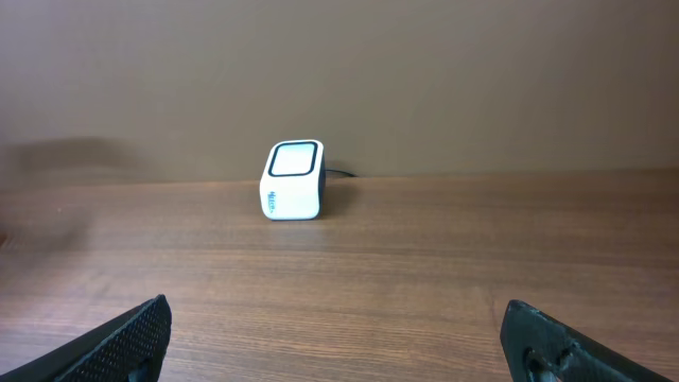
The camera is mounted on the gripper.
- What about the white barcode scanner, within 25 cm of the jaw tips?
= No
